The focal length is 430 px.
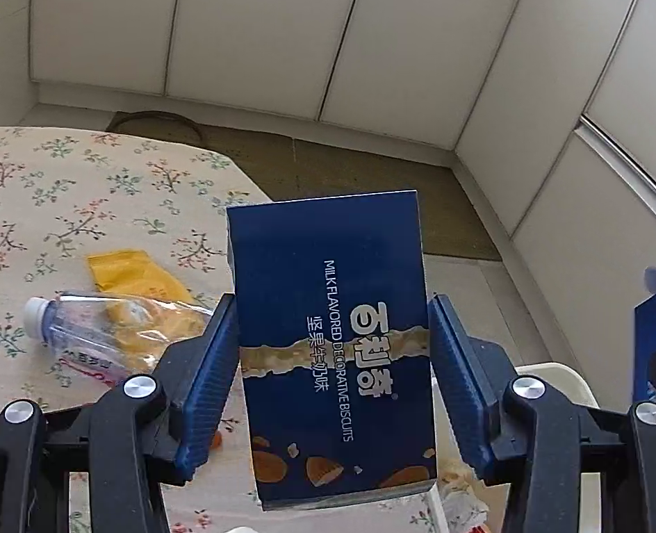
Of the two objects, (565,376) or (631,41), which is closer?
(565,376)

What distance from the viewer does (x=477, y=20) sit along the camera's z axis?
0.890 meters

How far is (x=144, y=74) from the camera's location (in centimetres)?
91.4

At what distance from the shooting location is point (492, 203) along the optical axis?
0.985 meters

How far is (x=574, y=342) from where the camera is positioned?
68.6cm

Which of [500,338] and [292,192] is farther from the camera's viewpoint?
[292,192]

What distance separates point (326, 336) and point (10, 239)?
1.224 feet

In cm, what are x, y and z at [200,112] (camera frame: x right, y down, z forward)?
(-33.5, -39.0, 102.8)

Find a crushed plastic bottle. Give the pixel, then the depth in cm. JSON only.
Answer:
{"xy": [95, 331], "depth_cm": 27.5}

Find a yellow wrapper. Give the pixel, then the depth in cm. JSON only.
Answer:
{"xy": [130, 275], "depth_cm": 34.7}

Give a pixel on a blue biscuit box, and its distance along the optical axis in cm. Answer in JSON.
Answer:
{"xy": [331, 345], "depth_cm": 11.8}

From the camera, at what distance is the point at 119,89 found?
93.0 centimetres

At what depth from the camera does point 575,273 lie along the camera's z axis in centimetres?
70.3

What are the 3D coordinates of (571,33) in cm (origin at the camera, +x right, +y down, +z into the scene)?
(51.1, -46.4, 68.7)

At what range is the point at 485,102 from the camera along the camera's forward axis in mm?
1016

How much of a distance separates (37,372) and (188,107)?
35.44 inches

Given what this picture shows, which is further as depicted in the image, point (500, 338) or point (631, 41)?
point (500, 338)

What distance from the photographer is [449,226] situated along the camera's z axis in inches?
40.68

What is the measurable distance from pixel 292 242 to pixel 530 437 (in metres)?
0.078

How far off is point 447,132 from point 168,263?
0.964 m

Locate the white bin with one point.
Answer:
[561, 386]
